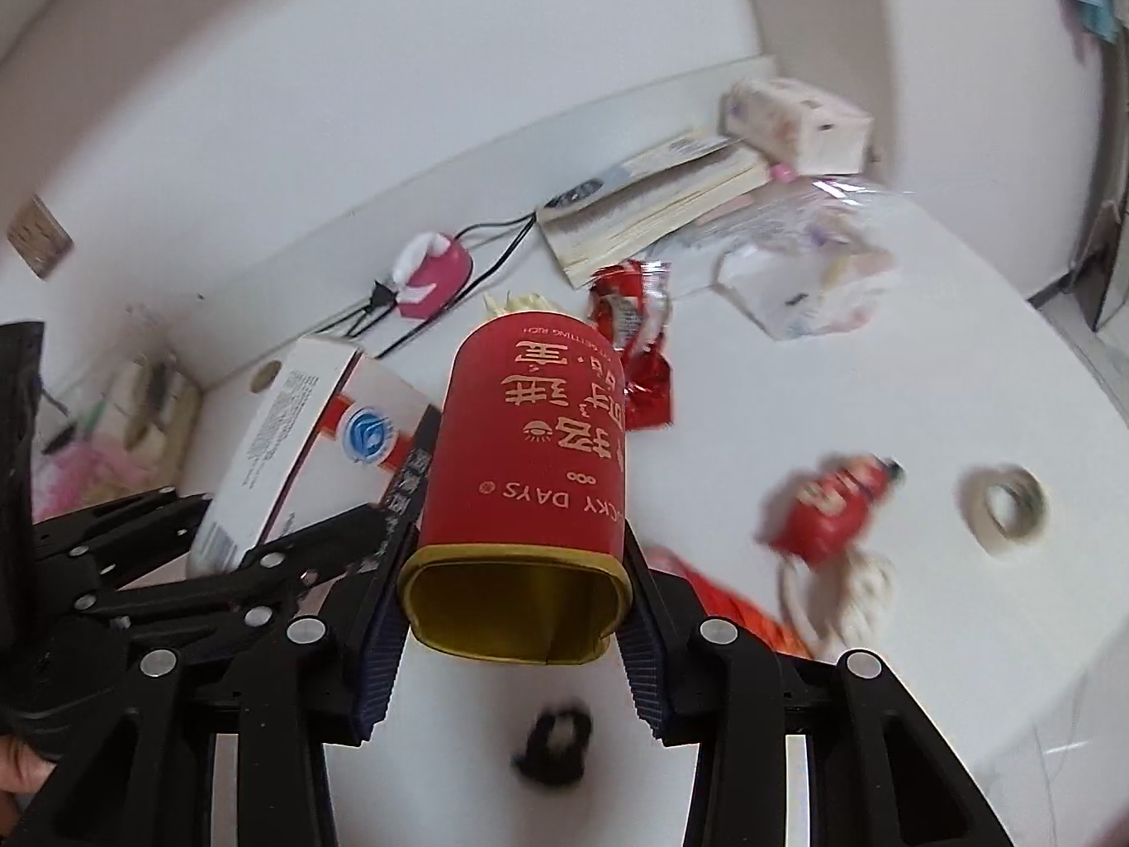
- Of the red toy and the tissue pack, which has the smaller depth?
= red toy
- Before the grasp: does the red paper cup fit within a 2.6 cm grip aperture? Yes or no?
= no
- Tell me how far into the scene the red paper cup sits, measured from the camera. I need it in cm. Just the number.
= 9.8
- Estimate the distance that separates the tissue pack near (794, 121) and the red paper cup near (530, 459). I need it in cm. Just the number.
= 41.4
- What's the depth of the red snack wrapper in this frame in cm? Just the number.
= 30.4
